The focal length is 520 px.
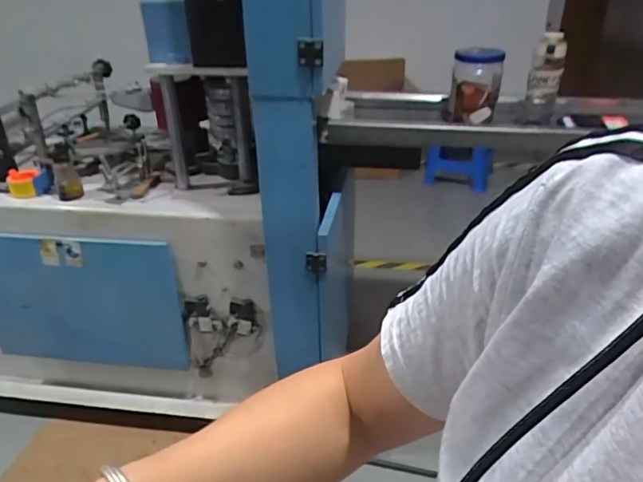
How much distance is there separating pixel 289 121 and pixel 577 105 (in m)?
0.86

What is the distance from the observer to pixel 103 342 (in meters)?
1.46

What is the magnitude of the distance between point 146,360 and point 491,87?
47.32 inches

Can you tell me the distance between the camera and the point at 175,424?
5.068 feet

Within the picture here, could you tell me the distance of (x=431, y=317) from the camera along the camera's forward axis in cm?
29.3

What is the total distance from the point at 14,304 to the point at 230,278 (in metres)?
0.63

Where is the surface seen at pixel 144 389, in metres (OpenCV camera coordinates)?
(-0.533, 0.449, 1.573)

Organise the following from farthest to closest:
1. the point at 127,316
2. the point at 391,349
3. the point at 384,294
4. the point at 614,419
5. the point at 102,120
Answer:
1. the point at 384,294
2. the point at 102,120
3. the point at 127,316
4. the point at 391,349
5. the point at 614,419

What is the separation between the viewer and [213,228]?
4.280 ft

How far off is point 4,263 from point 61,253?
19.1 cm

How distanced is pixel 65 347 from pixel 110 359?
127mm

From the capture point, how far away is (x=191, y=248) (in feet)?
4.36

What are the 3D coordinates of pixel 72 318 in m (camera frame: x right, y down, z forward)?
(-0.676, 0.209, 1.418)

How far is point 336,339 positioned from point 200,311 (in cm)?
82.3

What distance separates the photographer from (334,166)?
128.1cm

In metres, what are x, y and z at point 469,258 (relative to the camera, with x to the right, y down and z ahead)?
(0.077, 0.009, 0.271)

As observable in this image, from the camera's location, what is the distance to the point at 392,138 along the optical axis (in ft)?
3.97

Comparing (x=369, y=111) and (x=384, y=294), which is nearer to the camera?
(x=369, y=111)

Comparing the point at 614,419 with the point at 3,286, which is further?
the point at 3,286

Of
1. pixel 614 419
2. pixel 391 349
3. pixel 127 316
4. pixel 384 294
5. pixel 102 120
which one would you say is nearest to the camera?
pixel 614 419

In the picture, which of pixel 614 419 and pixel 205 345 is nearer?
pixel 614 419

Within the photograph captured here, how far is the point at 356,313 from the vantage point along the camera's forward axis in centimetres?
216.1

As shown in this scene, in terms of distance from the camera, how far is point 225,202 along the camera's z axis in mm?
1310
